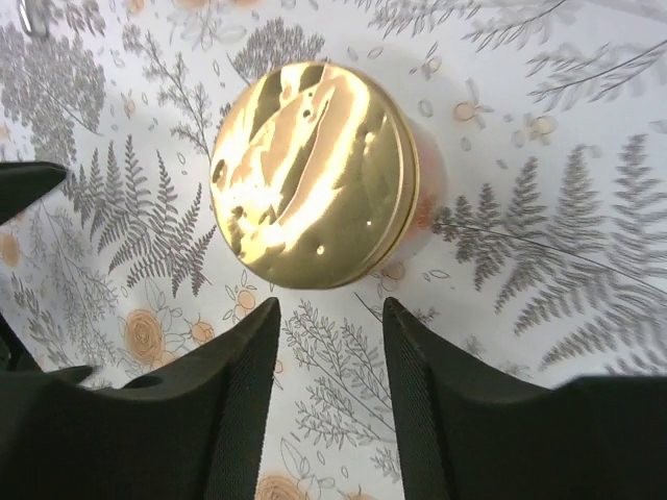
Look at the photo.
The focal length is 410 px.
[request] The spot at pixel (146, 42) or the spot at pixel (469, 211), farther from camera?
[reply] Of the spot at pixel (146, 42) and the spot at pixel (469, 211), the one sitting further away is the spot at pixel (146, 42).
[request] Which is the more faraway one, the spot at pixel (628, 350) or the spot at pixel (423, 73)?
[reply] Out of the spot at pixel (628, 350) and the spot at pixel (423, 73), the one further from the camera is the spot at pixel (423, 73).
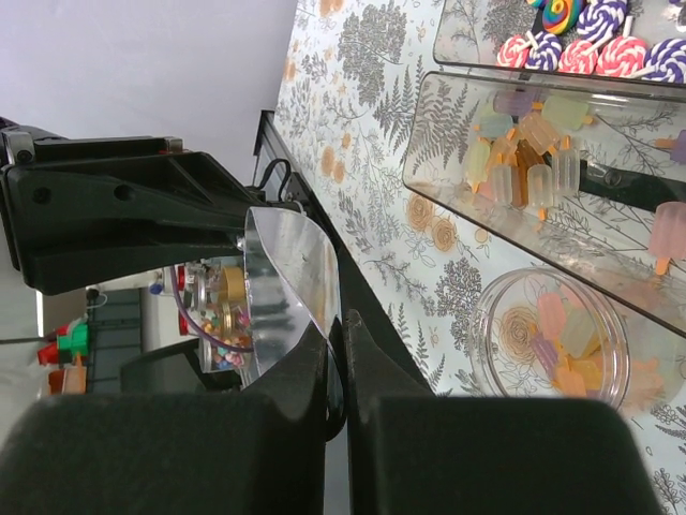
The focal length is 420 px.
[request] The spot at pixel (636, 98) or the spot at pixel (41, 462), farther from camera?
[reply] Of the spot at pixel (636, 98) and the spot at pixel (41, 462), the one sitting further away is the spot at pixel (636, 98).
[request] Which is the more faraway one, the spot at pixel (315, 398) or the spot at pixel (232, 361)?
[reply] Out of the spot at pixel (315, 398) and the spot at pixel (232, 361), the one further from the camera is the spot at pixel (232, 361).
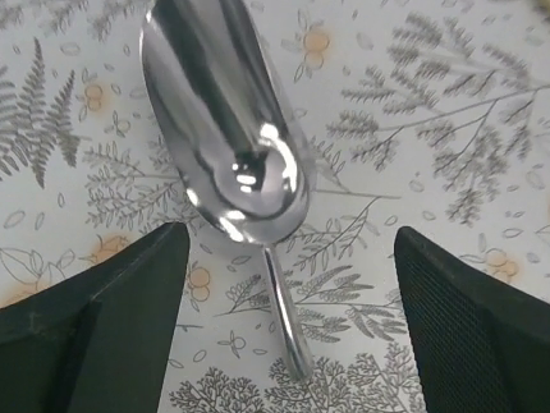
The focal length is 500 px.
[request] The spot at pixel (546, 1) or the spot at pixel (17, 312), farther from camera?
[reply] Of the spot at pixel (546, 1) and the spot at pixel (17, 312), the one sitting further away is the spot at pixel (546, 1).
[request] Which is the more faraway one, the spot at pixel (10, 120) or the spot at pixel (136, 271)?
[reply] Out of the spot at pixel (10, 120) and the spot at pixel (136, 271), the one further from the camera is the spot at pixel (10, 120).
